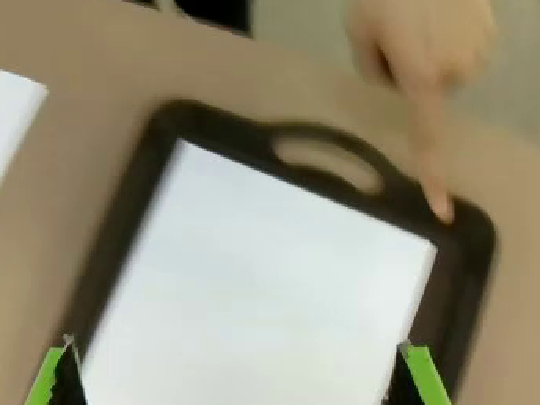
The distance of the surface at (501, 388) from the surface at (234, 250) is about 24 centimetres.
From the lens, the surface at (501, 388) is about 41 centimetres away.
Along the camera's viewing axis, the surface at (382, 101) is 47 centimetres out.
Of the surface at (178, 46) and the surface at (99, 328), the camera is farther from the surface at (178, 46).
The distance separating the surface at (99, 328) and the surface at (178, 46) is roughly 24 centimetres.
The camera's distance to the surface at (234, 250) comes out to 42 centimetres.
